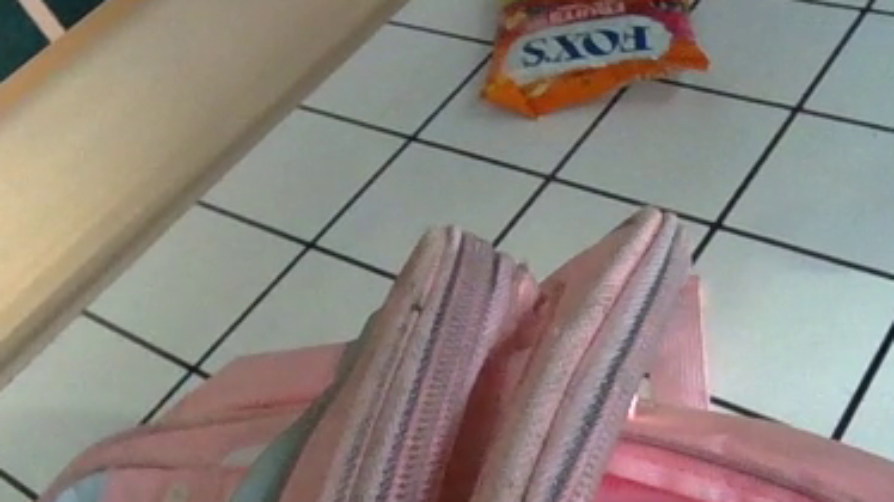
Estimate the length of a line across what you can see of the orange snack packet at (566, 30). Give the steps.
Real size ≈ 11.6 cm
Endpoints: (495, 45), (687, 6)
Apparent size = √((687 - 495)² + (45 - 6)²) = 196 px
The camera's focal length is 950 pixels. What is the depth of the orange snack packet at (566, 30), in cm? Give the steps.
Depth = focal length · real size / apparent size = 950 · 11.6 / 196 = 56.2 cm
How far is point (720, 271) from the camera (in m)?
0.465
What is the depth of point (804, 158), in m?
0.499
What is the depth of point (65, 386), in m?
0.516
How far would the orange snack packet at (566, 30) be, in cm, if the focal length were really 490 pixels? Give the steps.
Depth = focal length · real size / apparent size = 490 · 11.6 / 196 = 29.0 cm
